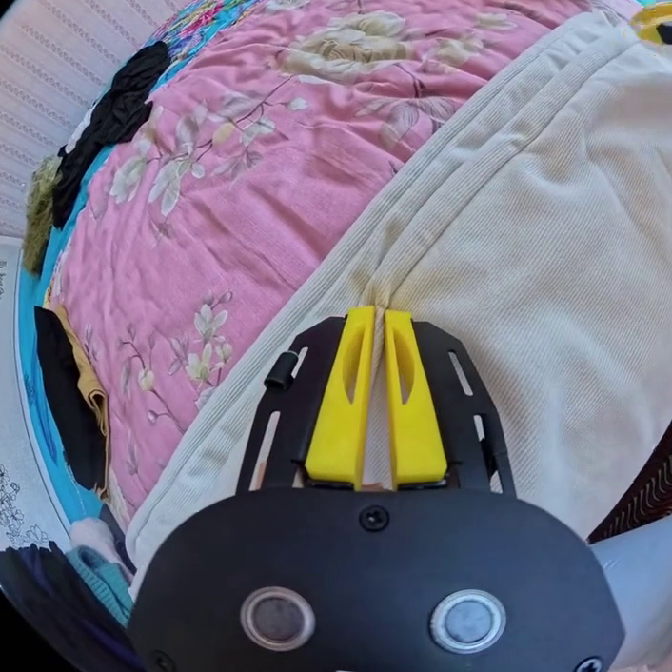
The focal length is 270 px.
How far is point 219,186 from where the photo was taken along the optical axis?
0.270 m

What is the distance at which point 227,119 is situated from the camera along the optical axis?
0.282 metres

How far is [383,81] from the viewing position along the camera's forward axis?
0.202m

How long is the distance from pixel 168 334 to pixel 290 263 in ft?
0.545

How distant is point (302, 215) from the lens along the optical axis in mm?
225

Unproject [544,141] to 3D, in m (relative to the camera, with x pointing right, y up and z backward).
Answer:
(0.159, 0.153, -0.131)

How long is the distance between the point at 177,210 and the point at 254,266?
169 millimetres

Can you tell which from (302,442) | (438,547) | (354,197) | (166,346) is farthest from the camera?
(166,346)

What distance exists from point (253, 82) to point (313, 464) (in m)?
0.462

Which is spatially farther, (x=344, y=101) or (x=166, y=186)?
(x=166, y=186)

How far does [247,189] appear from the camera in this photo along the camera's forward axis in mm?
253

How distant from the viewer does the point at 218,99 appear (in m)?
0.292

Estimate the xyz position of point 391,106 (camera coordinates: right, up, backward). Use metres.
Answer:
(0.044, 0.219, -0.194)

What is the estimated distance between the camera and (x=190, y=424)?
24.7 centimetres

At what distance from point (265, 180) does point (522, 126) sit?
24.9 centimetres

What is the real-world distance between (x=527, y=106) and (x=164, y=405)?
0.463 meters

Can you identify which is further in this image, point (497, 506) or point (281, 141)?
point (281, 141)

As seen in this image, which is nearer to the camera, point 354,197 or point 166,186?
point 354,197

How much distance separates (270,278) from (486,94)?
0.253 metres

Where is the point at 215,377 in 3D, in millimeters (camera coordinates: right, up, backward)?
(-111, -39, -236)

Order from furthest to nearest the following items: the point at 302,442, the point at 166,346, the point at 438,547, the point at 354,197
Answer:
the point at 166,346, the point at 354,197, the point at 302,442, the point at 438,547

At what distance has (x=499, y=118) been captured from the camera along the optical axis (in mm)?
147

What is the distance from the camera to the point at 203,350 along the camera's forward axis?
246mm
